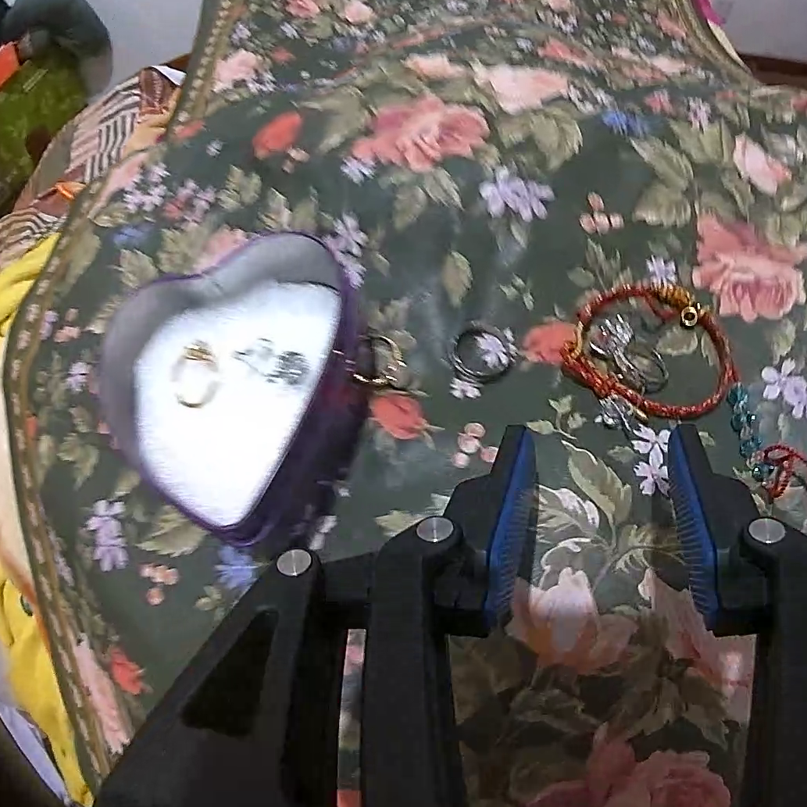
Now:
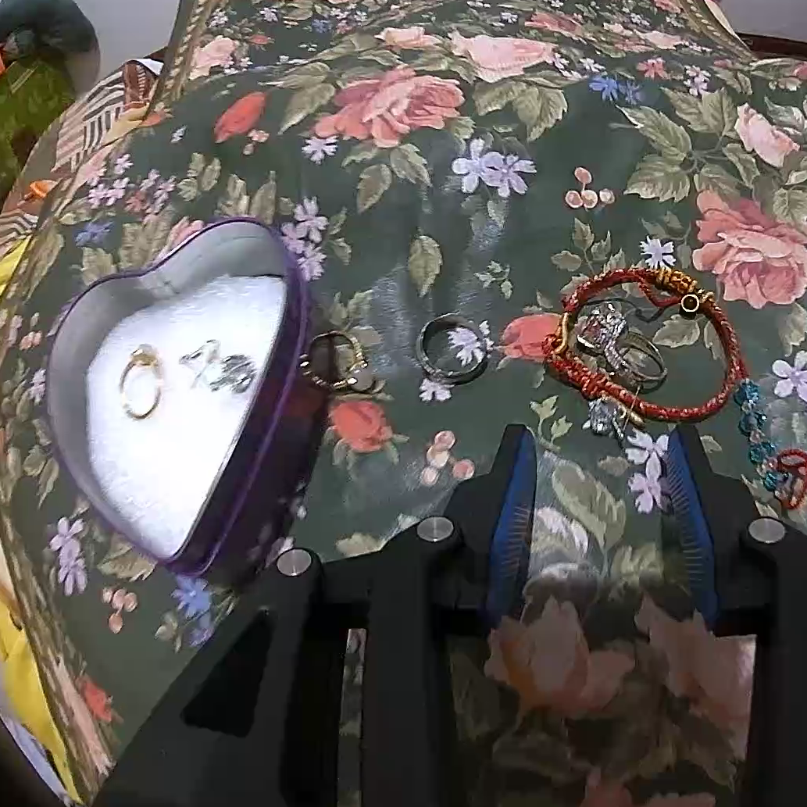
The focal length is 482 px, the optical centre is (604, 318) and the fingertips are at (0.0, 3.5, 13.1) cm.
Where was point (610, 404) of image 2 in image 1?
[619, 402]
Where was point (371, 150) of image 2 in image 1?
[406, 173]
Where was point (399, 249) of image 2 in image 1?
[433, 264]
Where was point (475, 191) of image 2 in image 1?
[500, 214]
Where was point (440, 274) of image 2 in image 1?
[470, 287]
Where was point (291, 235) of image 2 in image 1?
[332, 247]
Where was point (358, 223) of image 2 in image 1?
[395, 239]
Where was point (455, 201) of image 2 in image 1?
[482, 222]
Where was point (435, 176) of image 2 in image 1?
[465, 200]
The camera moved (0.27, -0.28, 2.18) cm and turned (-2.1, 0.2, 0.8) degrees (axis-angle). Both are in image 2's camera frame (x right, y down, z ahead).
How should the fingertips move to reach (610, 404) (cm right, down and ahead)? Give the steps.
In image 1: (619, 402)
Lens distortion: small
Corrected for the turn = (619, 402) rotated by (2.1, -0.2, -0.8) degrees = (618, 384)
Disparity in y = 384 − 404 = -20 px
Pixels from centre = 384 − 318 = 66 px
Depth = (focal length × move down − pixels from centre × move ahead) / disparity = (482 × (-0.28) − 66 × 2.18) / (-20) = (-134.96 − 143.88) / (-20) = -278.84 / (-20) = 13.9 cm
Right of the camera = (x − centre x) × depth / focal length = (610 − 604) × 13.9 / 482 = 0.2 cm
Down from the camera = (y − centre y) × depth / focal length = (404 − 318) × 13.9 / 482 = 2.5 cm
Offset = (right, down, depth) − fingertips = (0.2, 2.5, 13.9) − (0.0, 3.5, 13.1) = (0.2, -1.0, 0.8) cm
If I closed now, would that point be between the fingertips? maybe
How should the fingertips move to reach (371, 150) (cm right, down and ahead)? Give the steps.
In image 1: (406, 173)
Lens distortion: too large to triangulate
Estimated depth ≈ 14.9 cm
Right of the camera ≈ -8.3 cm
Down from the camera ≈ -6.0 cm
Offset = (right, down, depth) − fingertips = (-8.3, -6.0, 14.9) − (0.0, 3.5, 13.1) = (-8.3, -9.5, 1.8) cm
If I closed now, would that point be between the fingertips? no
